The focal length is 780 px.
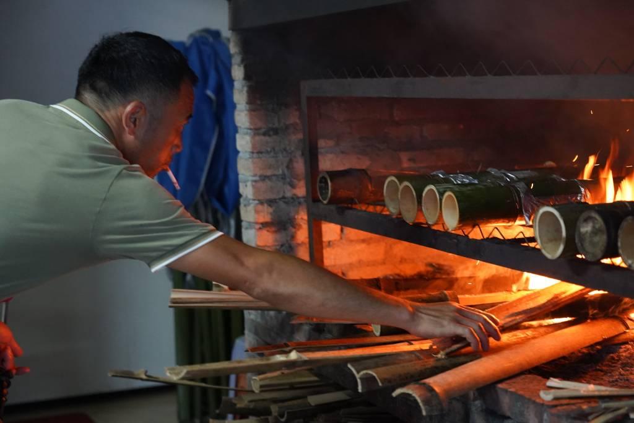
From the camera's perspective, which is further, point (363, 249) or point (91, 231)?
point (363, 249)

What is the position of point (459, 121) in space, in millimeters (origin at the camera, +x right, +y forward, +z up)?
(618, 3357, 389)

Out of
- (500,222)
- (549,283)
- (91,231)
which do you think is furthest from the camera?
(549,283)

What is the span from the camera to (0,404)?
2492mm

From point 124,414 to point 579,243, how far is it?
158 inches

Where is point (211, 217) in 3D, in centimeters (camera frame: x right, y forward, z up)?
(-66, 482, -3)

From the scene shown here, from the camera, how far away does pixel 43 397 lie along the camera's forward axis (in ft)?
16.9

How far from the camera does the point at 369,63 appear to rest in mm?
3312

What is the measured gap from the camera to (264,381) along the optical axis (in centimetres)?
241

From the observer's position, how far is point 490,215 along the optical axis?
2.24 meters

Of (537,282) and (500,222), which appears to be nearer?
(500,222)

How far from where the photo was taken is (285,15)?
2.78 metres

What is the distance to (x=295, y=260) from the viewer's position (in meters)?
2.01

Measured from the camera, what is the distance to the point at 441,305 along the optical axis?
2154mm

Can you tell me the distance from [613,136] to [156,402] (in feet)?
11.8

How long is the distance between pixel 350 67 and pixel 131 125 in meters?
1.36

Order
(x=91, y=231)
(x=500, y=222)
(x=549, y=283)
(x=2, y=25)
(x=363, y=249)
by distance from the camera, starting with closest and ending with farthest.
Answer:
(x=91, y=231) → (x=500, y=222) → (x=549, y=283) → (x=363, y=249) → (x=2, y=25)

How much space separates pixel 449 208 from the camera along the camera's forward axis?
2.27 meters

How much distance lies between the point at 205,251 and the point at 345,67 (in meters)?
1.64

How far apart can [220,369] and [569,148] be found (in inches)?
77.7

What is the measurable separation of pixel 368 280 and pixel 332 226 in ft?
2.10

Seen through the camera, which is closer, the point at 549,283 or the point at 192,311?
the point at 549,283

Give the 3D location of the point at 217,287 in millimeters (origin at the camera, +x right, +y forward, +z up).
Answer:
(-343, 2674, -261)
